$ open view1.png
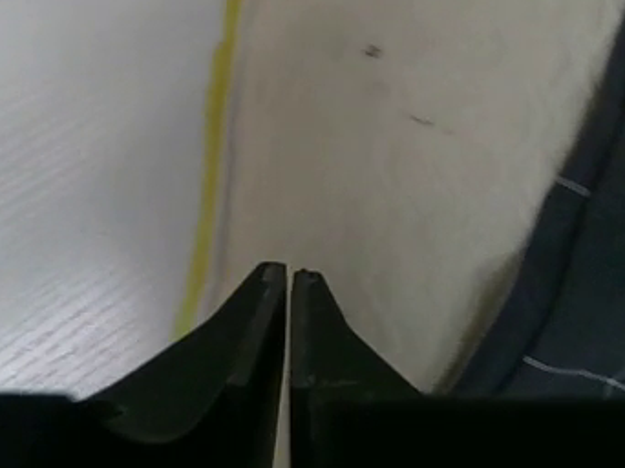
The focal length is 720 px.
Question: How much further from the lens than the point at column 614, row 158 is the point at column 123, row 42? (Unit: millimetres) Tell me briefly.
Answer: About 74 mm.

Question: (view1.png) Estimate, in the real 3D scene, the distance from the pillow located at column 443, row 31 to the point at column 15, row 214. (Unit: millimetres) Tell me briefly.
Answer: approx 157 mm

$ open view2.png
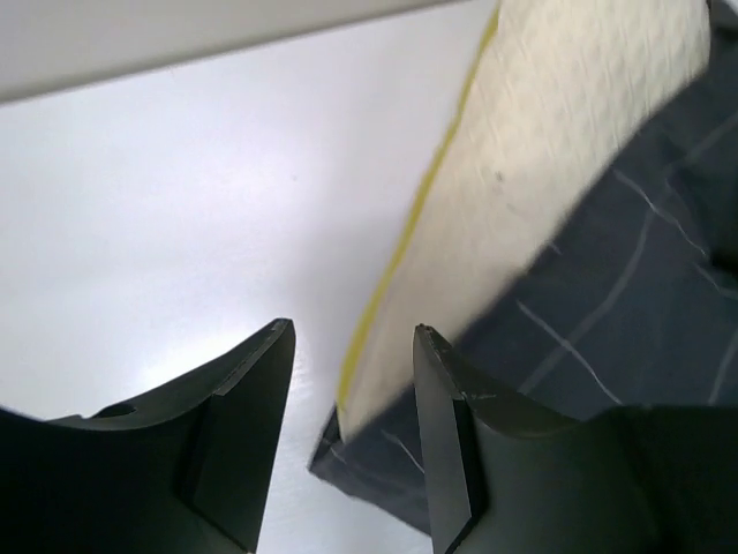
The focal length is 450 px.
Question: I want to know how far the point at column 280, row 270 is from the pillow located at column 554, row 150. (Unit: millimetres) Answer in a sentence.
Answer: It comes to 222 mm.

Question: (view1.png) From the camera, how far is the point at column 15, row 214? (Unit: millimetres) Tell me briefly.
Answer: Depth: 244 mm.

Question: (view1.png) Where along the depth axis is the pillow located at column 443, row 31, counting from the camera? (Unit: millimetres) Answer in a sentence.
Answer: It's about 170 mm away.

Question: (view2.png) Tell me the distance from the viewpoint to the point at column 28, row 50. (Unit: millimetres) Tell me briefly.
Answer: Somewhere near 288 mm.

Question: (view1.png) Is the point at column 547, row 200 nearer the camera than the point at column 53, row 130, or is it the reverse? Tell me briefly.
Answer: The point at column 547, row 200, I think.

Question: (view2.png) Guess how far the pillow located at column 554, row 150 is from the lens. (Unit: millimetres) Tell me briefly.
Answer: Close to 338 mm.

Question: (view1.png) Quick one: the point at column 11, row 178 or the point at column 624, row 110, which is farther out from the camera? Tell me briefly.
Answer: The point at column 11, row 178, I'd say.

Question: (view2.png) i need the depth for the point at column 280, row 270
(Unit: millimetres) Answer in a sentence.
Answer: It's about 330 mm away.

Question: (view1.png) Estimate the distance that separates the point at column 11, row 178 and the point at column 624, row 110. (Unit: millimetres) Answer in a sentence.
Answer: I get 192 mm.

